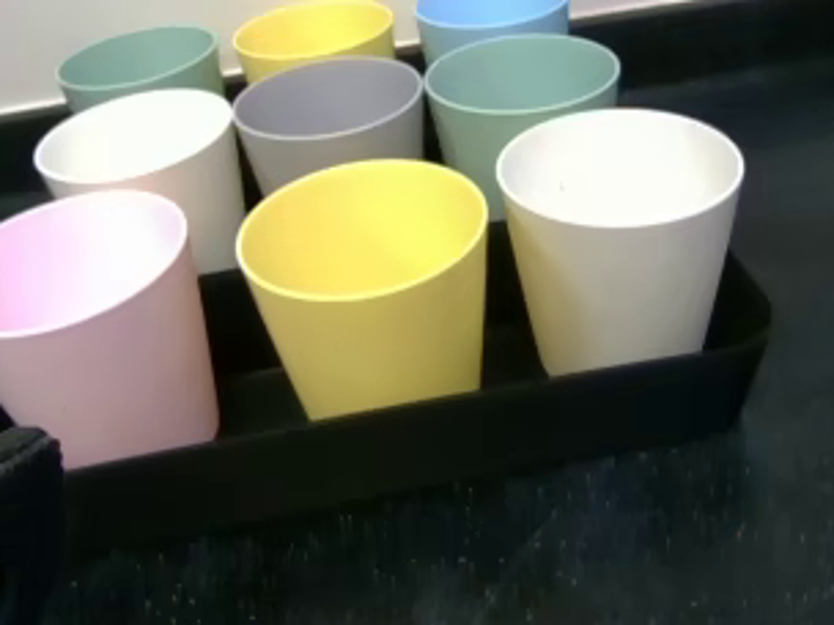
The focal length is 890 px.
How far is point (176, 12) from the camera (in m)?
0.503
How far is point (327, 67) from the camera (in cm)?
40.5
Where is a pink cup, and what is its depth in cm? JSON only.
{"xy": [56, 267], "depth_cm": 31.4}
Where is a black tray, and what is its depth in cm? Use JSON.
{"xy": [281, 467], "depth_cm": 27.7}
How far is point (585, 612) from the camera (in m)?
0.251
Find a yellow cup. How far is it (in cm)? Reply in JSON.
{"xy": [360, 242], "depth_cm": 31.9}
